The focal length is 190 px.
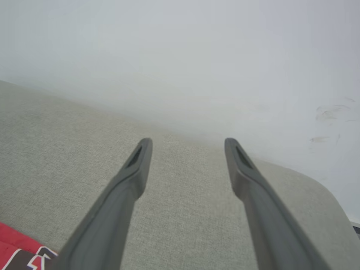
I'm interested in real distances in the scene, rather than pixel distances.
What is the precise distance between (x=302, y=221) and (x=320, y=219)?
1.98 inches

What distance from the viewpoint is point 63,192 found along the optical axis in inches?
10.32

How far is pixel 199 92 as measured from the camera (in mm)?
565

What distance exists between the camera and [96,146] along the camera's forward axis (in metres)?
0.351

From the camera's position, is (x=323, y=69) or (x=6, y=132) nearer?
(x=6, y=132)

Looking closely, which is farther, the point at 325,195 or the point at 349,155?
the point at 349,155

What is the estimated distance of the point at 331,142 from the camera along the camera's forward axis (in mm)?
552

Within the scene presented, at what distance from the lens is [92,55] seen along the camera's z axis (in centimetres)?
58.0

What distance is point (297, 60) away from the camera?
0.462m

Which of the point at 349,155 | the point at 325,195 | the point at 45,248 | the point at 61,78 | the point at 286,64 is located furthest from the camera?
the point at 61,78

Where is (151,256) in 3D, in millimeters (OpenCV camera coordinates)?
(-35, 146, 221)

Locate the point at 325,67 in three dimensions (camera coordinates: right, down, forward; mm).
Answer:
(380, -176, 454)

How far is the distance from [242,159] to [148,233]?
20.4cm

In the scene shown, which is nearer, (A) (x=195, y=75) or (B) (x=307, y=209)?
(B) (x=307, y=209)

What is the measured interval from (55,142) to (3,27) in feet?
1.954

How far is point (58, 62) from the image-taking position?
0.626 metres

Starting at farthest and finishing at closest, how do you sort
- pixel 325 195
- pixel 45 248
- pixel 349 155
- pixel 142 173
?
pixel 349 155, pixel 325 195, pixel 45 248, pixel 142 173

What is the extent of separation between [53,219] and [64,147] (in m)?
0.139

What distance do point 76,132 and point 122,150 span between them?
0.347 feet

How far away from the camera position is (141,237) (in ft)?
0.771

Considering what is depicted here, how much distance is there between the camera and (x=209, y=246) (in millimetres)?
244

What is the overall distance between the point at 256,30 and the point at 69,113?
1.626ft

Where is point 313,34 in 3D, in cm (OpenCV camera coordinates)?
(32.5, -24.7, 42.4)
